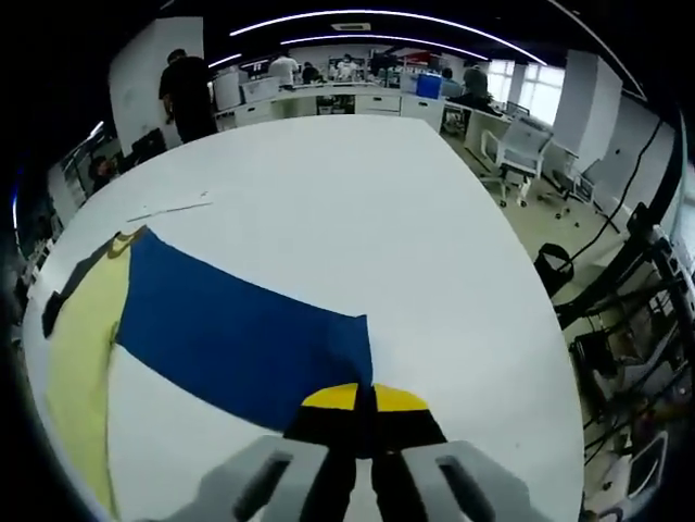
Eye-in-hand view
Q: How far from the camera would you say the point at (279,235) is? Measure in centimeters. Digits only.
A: 24.3
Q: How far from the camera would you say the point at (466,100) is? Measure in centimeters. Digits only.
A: 157.4
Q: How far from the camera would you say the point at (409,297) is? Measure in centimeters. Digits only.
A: 19.2
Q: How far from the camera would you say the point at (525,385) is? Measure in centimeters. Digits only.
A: 13.5
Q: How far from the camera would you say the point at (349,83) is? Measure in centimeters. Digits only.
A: 354.1
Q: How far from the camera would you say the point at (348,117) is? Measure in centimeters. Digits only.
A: 64.5
